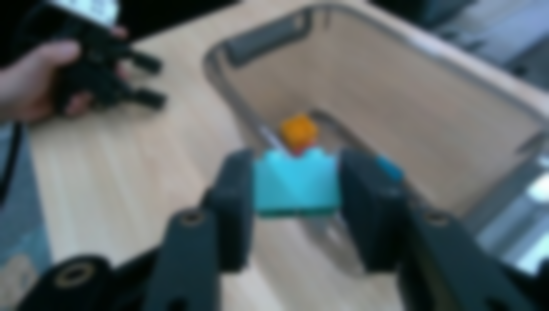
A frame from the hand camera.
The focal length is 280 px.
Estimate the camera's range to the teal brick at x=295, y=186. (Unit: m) 0.096 m.
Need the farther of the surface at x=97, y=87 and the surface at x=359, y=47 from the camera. The surface at x=97, y=87.
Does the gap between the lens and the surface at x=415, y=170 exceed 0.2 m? Yes.
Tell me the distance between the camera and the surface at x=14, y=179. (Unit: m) 1.130 m.
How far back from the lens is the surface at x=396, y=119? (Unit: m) 0.287 m.
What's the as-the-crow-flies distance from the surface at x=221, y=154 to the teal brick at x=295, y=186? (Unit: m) 0.256 m.
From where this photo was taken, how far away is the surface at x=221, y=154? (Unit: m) 0.341 m.
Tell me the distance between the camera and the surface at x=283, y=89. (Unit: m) 0.330 m.
